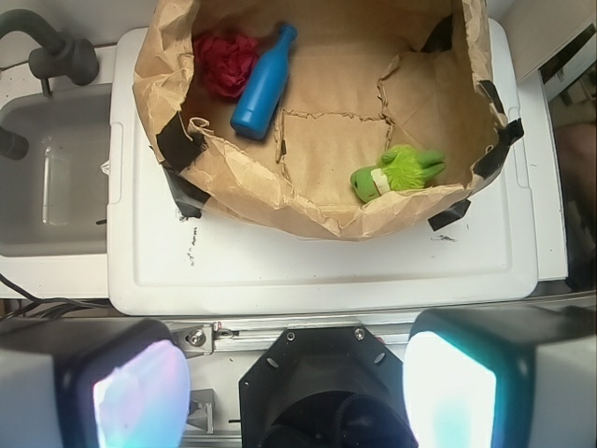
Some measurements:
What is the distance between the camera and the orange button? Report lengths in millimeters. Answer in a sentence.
I can't tell, because I don't see any orange button.
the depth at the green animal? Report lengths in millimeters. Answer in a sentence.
The z-distance from the camera to the green animal is 264mm.
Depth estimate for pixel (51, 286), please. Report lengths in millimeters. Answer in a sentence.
Pixel (51, 286) has a depth from the camera of 283mm.
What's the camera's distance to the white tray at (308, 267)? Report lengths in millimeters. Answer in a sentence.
The image puts the white tray at (308, 267) at a depth of 289mm.
